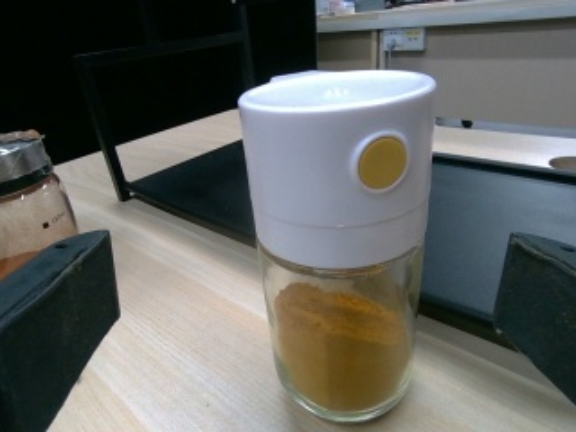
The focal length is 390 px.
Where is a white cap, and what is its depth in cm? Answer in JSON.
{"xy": [339, 125], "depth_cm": 9.4}
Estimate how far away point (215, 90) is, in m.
1.016
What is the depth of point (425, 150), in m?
0.106
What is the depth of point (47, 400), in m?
0.067
